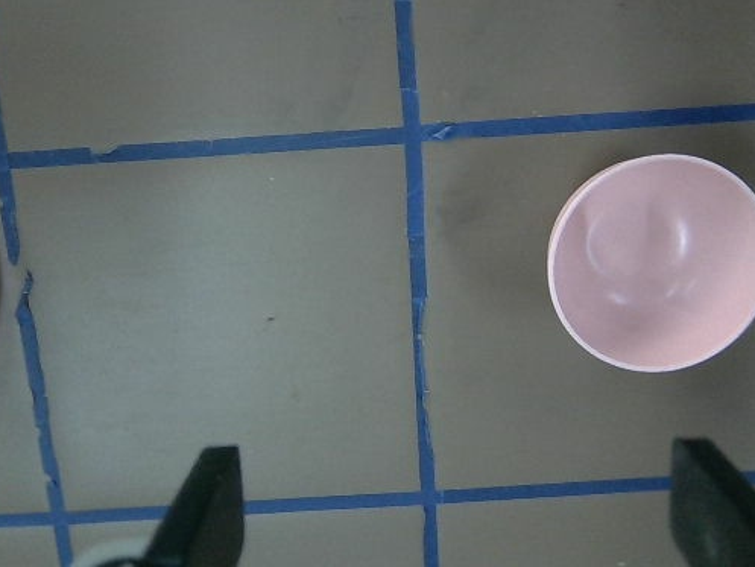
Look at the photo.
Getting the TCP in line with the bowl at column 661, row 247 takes 14.1 cm right and 0.6 cm up.
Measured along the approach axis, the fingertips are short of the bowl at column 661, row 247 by 26.1 cm.
